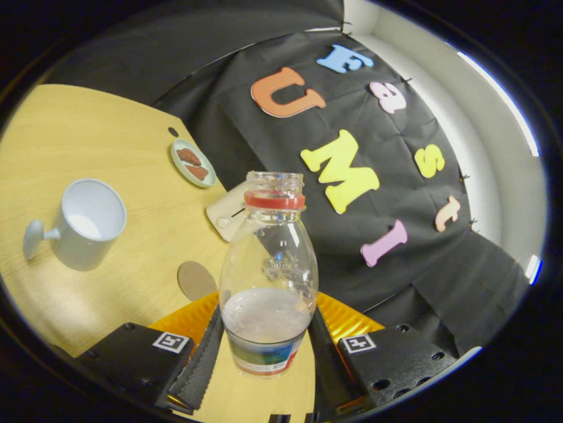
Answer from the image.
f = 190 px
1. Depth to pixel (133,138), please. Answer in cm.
37.4
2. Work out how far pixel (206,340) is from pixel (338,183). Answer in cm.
83.2
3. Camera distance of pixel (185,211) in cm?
43.2
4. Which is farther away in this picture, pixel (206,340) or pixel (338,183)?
pixel (338,183)
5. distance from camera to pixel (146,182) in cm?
35.0
